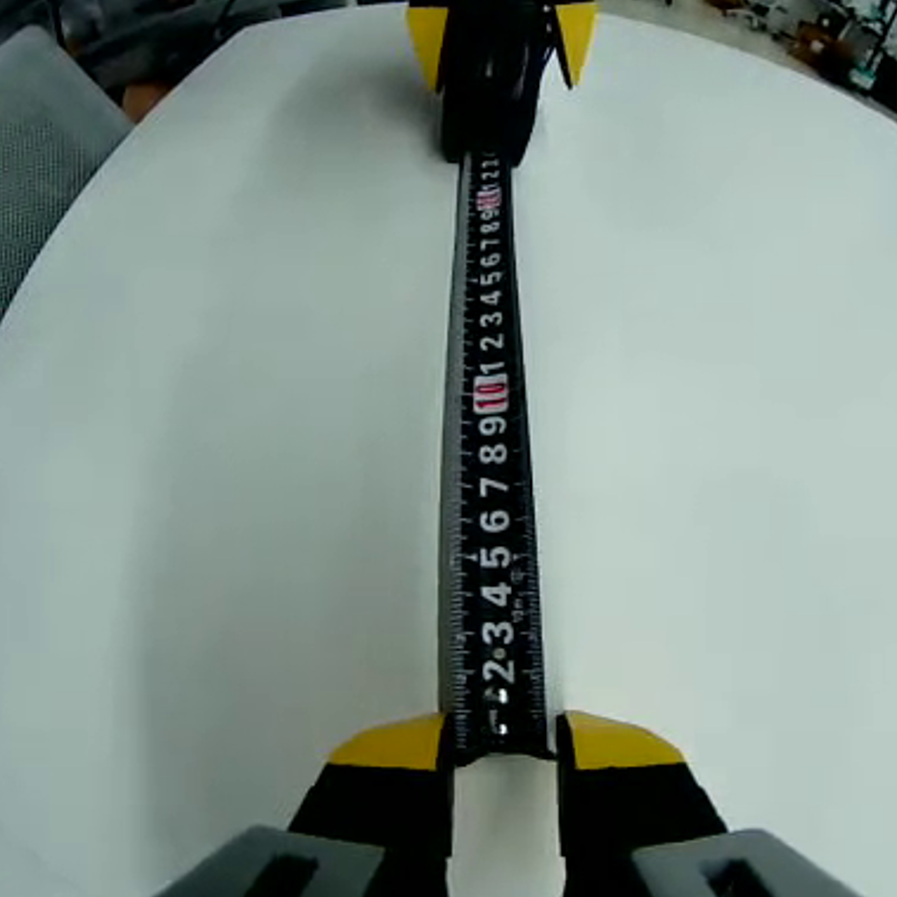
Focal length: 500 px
The tape measure at 491,576 is at a depth of 13 centimeters.
